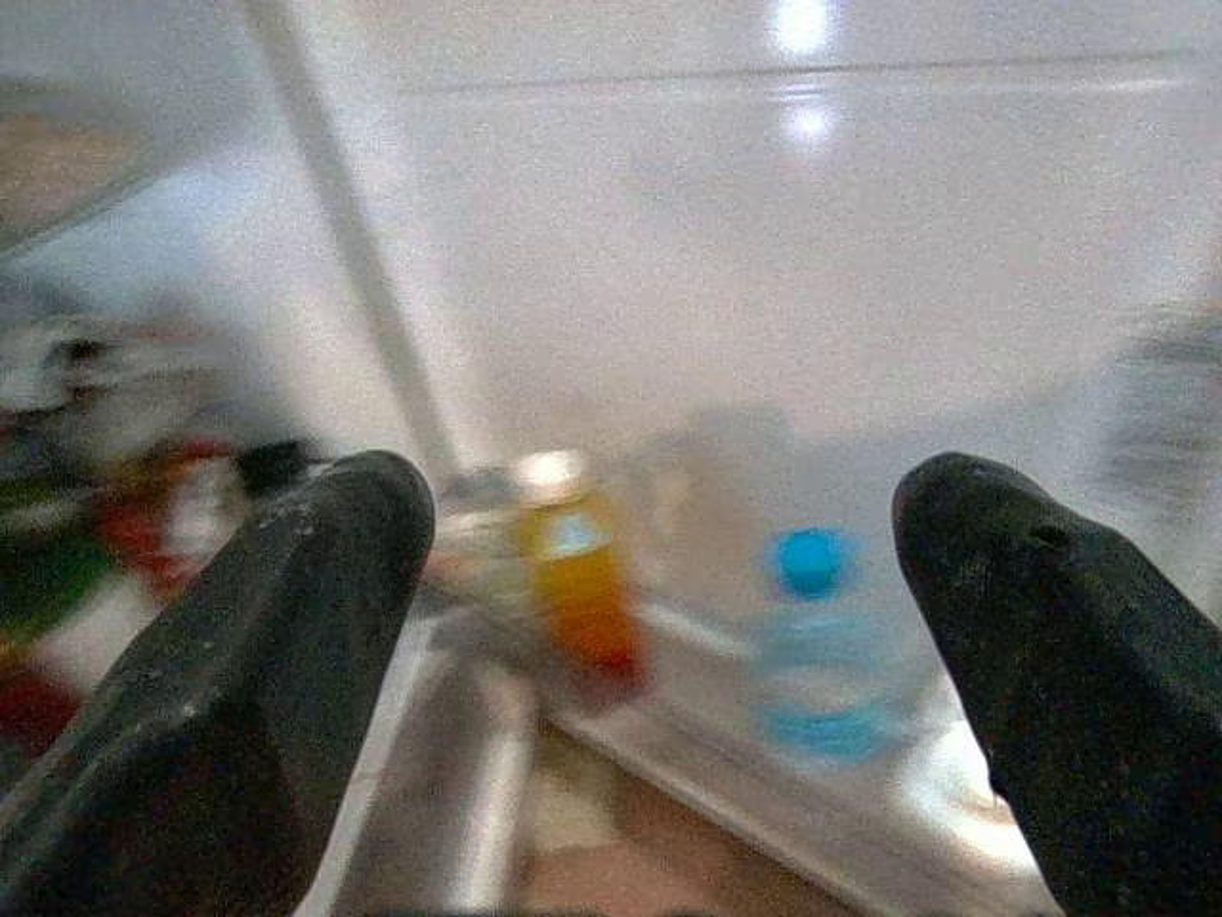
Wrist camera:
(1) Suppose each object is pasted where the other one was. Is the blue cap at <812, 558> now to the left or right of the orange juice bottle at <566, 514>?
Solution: left
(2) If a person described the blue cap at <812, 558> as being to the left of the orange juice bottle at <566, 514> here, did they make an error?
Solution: yes
